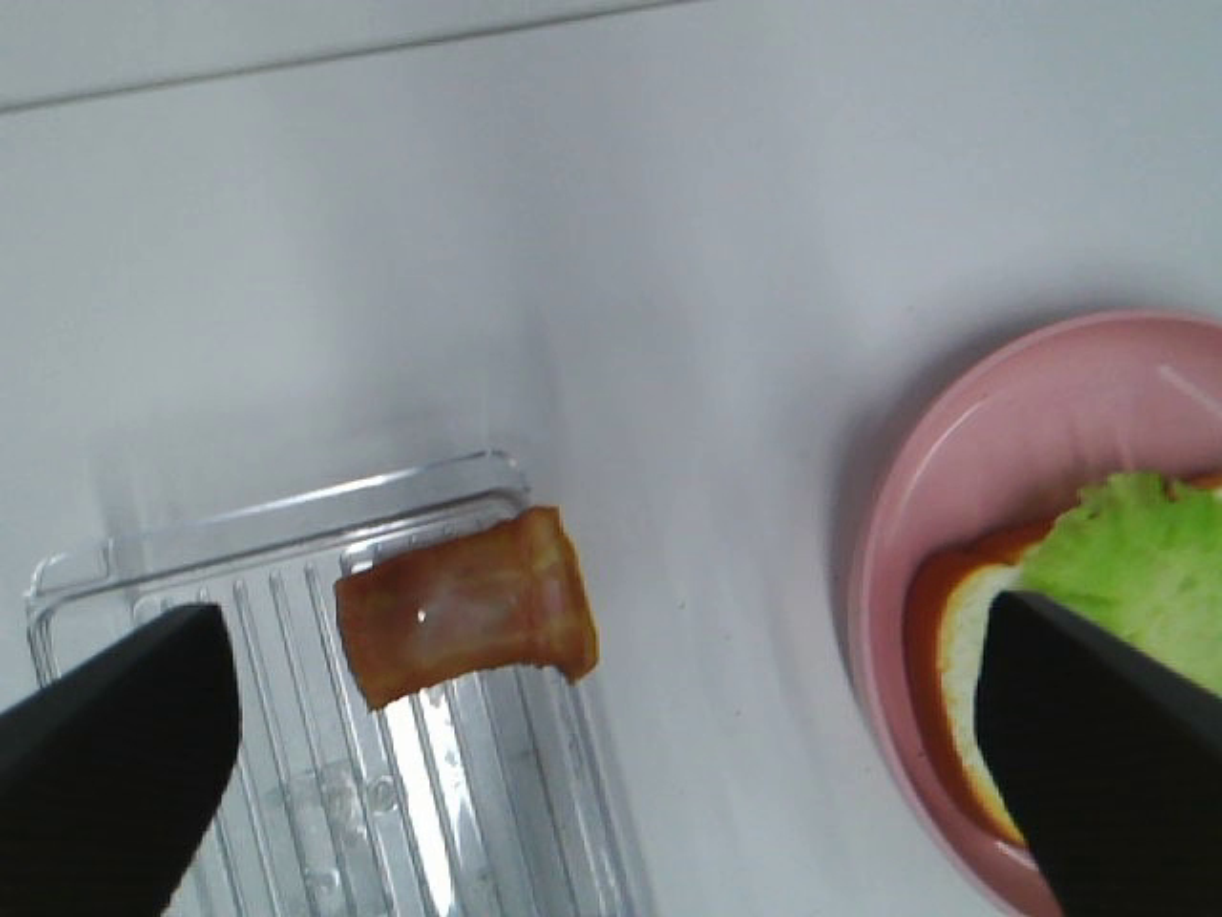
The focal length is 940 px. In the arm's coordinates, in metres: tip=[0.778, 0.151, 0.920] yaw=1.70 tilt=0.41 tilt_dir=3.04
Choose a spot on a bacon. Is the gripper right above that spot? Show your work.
Bacon: pixel (493, 597)
Where the gripper would land: (550, 558)
Offset right in the picture ≈ -0.014 m
Offset up in the picture ≈ -0.019 m
Picture right, in the arm's axes = (cos(yaw), sin(yaw)) = (cos(1.70), sin(1.70)) = (-0.129, 0.992)
Picture up, in the arm's axes = (-sin(yaw), cos(yaw)) = (-0.992, -0.129)
Move = offset right · picture right + offset up · picture up = -0.014 · (-0.129, 0.992) + (-0.019) · (-0.992, -0.129) = (0.021, -0.011) m
New position = tip + move = (0.778, 0.151) + (0.021, -0.011) = (0.799, 0.140) m
Distance to move = √(0.021² + (-0.011)²) = 0.024 m
Lined up (within 0.02 m)? 0.024 ≥ 0.02, so no
